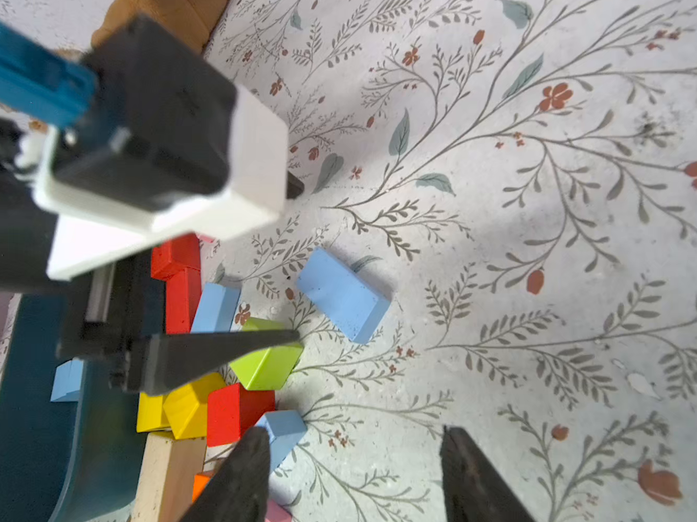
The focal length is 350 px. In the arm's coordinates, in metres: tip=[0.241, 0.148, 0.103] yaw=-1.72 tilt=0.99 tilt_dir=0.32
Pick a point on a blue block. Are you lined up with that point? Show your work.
Blue block: pixel (340, 293)
Going straight down, the gripper lands at: (469, 428)
Offset right in the picture ≈ -0.065 m
Offset up in the picture ≈ 0.066 m
Picture right, in the arm's axes = (cos(yaw), sin(yaw)) = (cos(-1.72), sin(-1.72)) = (-0.149, -0.989)
Picture up, in the arm's axes = (-sin(yaw), cos(yaw)) = (0.989, -0.149)
Move = offset right · picture right + offset up · picture up = -0.065 · (-0.149, -0.989) + 0.066 · (0.989, -0.149) = (0.075, 0.054) m
Goal = tip + move = (0.241, 0.148) + (0.075, 0.054) = (0.316, 0.202) m
Distance to move = √(0.075² + 0.054²) = 0.092 m
Lined up (within 0.02 m)? 0.092 ≥ 0.02, so no
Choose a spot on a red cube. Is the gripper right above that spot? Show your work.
Red cube: pixel (235, 407)
Going straight down, the gripper lands at: (469, 428)
Offset right in the picture ≈ -0.128 m
Offset up in the picture ≈ 0.007 m
Picture right, in the arm's axes = (cos(yaw), sin(yaw)) = (cos(-1.72), sin(-1.72)) = (-0.149, -0.989)
Picture up, in the arm's axes = (-sin(yaw), cos(yaw)) = (0.989, -0.149)
Move = offset right · picture right + offset up · picture up = -0.128 · (-0.149, -0.989) + 0.007 · (0.989, -0.149) = (0.026, 0.126) m
Goal = tip + move = (0.241, 0.148) + (0.026, 0.126) = (0.267, 0.274) m
Distance to move = √(0.026² + 0.126²) = 0.129 m
Lined up (within 0.02 m)? 0.129 ≥ 0.02, so no
